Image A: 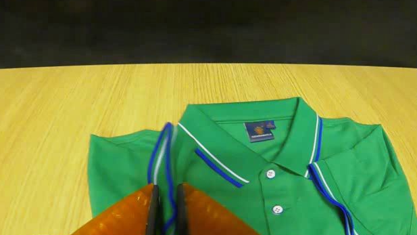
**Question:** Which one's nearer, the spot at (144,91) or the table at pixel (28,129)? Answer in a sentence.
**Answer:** The table at pixel (28,129) is in front.

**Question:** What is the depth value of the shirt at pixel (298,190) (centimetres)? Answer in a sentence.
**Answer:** Its depth is about 18.4 centimeters.

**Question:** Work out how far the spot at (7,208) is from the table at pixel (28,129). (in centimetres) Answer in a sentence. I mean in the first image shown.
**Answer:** They're about 11.7 centimeters apart.

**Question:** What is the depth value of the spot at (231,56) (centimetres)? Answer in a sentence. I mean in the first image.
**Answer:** That's 36.3 centimeters.

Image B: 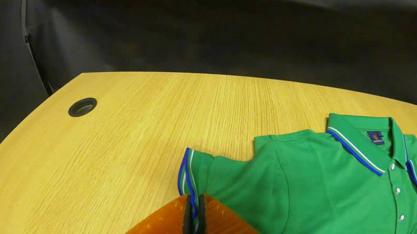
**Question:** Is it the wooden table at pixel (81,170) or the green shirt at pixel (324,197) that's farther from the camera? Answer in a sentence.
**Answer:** That's the wooden table.

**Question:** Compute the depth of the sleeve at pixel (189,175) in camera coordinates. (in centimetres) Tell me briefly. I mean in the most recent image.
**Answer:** Around 13.6 centimeters.

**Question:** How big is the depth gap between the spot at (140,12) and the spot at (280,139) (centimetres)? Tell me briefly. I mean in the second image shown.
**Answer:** Around 9.1 centimeters deeper.

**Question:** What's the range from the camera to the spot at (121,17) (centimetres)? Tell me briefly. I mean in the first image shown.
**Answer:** Around 27.9 centimeters.

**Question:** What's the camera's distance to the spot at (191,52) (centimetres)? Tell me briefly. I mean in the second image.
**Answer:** Maybe 32.0 centimeters.

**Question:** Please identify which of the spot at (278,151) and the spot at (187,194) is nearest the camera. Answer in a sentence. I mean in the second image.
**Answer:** I'd say the spot at (187,194).

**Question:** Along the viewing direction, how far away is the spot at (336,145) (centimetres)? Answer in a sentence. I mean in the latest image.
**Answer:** The spot at (336,145) sits about 15.3 centimeters away.

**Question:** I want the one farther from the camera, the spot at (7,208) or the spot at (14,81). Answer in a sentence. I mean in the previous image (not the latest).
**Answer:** That's the spot at (14,81).

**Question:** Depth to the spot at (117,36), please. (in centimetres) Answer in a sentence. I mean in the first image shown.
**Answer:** That's 30.3 centimeters.

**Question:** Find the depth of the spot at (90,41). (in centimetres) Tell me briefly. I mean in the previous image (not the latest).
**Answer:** Around 30.1 centimeters.

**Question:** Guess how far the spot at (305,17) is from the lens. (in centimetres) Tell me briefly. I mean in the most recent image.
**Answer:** 22.4 centimeters, roughly.

